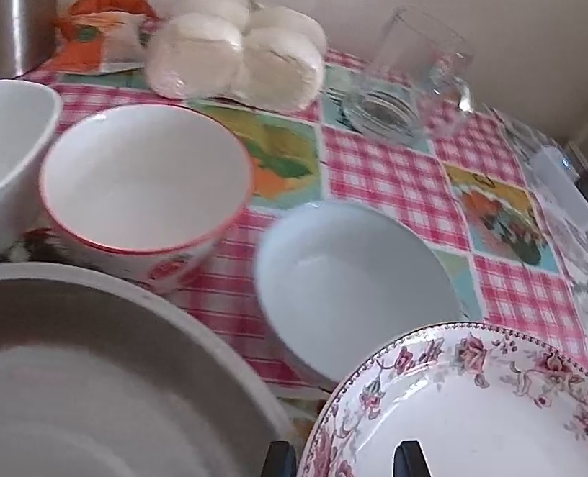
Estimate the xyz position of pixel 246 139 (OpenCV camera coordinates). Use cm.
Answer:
(-3.8, -7.9, 34.3)

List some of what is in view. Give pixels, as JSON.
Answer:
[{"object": "floral plate", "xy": [487, 473]}]

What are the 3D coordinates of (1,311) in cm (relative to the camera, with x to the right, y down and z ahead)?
(-12.4, 2.3, 15.6)

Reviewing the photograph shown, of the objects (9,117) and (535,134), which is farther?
(535,134)

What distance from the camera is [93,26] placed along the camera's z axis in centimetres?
33.1

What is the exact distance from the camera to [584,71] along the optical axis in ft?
1.786

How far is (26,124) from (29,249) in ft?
0.261

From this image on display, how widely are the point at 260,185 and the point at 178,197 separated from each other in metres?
0.070

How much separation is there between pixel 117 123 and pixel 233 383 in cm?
16.9

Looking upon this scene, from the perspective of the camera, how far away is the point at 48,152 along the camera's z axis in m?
0.208

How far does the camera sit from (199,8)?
0.335 metres

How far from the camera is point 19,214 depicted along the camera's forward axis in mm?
219

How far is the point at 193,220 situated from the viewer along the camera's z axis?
0.254m

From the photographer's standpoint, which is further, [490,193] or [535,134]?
[535,134]

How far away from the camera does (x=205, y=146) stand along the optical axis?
254 mm

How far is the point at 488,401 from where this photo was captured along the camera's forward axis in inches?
6.19

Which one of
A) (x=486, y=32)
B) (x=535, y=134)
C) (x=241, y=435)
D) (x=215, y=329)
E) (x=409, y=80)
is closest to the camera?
(x=241, y=435)

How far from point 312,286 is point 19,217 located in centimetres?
17.5
